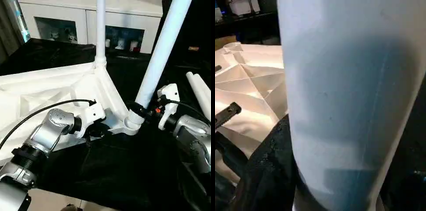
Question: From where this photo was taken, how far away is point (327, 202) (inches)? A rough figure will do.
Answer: 3

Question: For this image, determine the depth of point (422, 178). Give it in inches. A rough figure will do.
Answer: 2

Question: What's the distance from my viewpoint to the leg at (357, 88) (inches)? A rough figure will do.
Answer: 2

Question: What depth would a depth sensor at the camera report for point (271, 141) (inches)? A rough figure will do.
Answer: 3

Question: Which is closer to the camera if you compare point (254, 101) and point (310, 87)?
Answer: point (310, 87)

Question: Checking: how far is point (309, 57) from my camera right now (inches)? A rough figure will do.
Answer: 2

